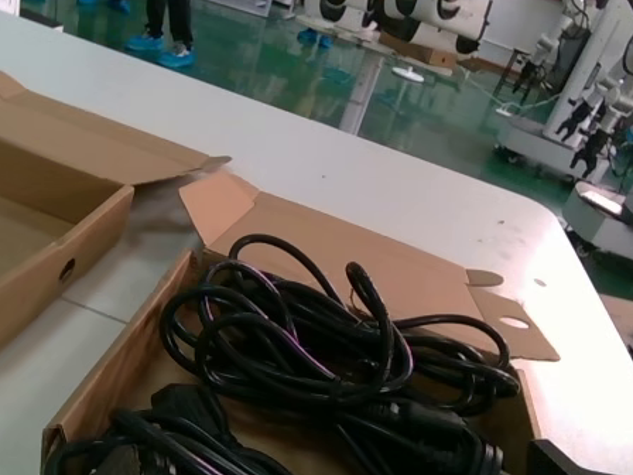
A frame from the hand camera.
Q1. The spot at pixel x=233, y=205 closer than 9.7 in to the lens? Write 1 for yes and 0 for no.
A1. 0

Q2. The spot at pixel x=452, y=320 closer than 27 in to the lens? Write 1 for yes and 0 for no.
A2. 1

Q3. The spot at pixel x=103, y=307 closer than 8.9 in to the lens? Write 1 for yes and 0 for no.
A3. 0

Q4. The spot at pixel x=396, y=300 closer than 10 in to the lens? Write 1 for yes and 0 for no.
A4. 0

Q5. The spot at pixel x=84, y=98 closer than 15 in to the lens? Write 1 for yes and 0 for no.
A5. 0

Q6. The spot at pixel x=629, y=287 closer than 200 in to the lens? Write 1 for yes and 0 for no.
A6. 1

